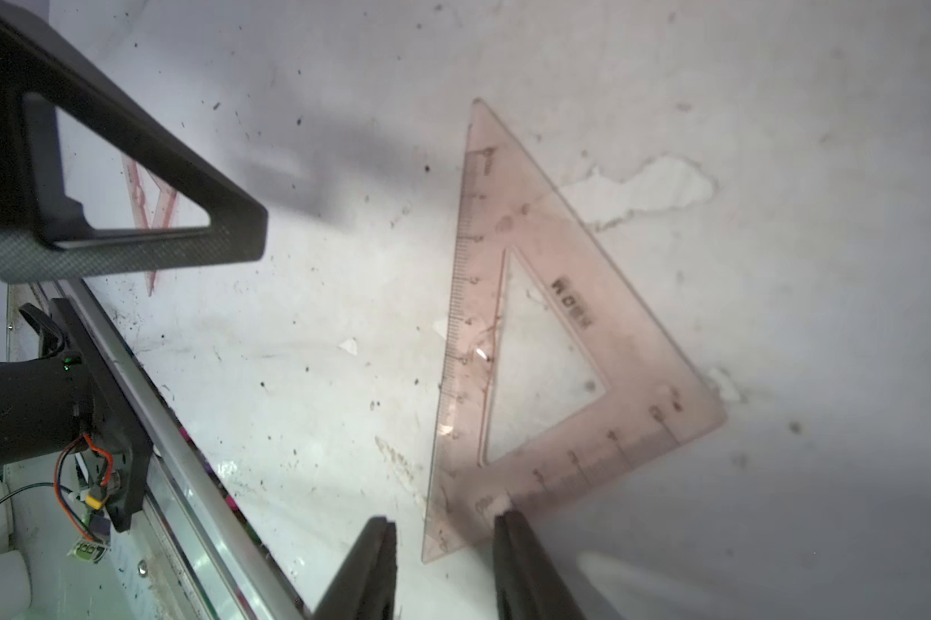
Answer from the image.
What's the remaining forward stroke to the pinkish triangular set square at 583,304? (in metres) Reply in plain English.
Measured along the approach axis, the fingertips are short of the pinkish triangular set square at 583,304 by 0.016 m.
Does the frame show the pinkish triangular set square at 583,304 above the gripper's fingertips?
Yes.
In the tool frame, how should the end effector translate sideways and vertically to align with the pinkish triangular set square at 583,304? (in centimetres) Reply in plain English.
The alignment correction needed for the pinkish triangular set square at 583,304 in the gripper frame is 3.1 cm to the right and 5.2 cm up.
